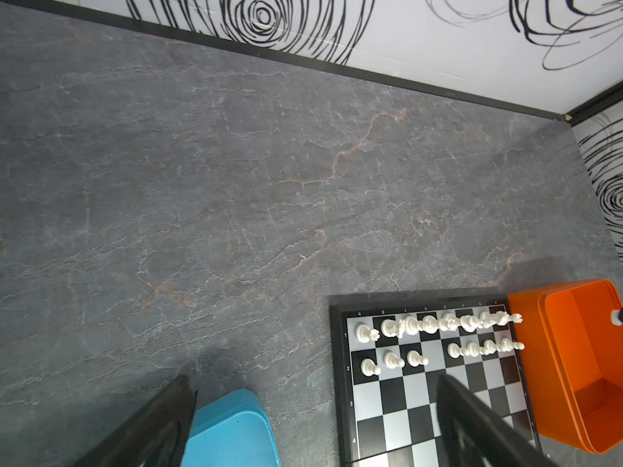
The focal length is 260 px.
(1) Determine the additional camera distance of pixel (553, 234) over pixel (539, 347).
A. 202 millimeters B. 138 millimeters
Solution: B
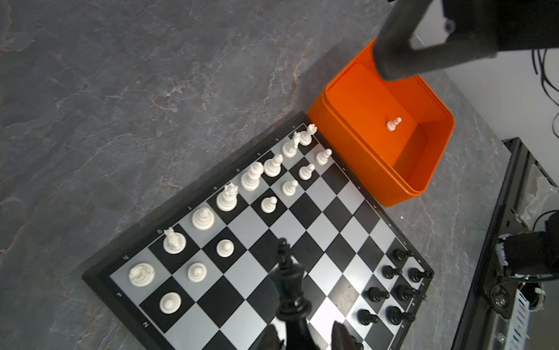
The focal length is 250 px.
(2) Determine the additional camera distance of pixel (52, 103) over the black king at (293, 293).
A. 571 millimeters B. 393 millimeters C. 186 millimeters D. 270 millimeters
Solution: C
